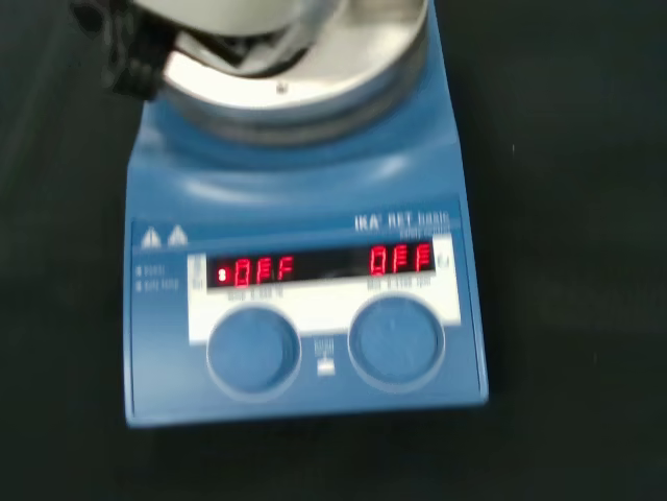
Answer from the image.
pixel column 100, row 282 observed depth: 34.8 cm
depth of pixel column 112, row 239: 36.1 cm
farther from viewpoint pixel column 262, row 279 vs pixel column 632, row 141: pixel column 632, row 141
camera depth of pixel column 137, row 430: 30.6 cm
straight-line distance pixel column 112, row 239 to pixel column 229, row 221: 9.8 cm
camera depth of pixel column 229, row 221: 29.9 cm
